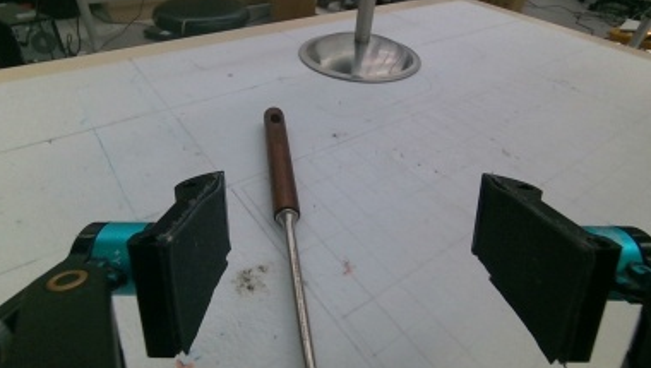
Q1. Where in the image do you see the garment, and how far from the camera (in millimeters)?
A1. No garment in view, so I can't say.

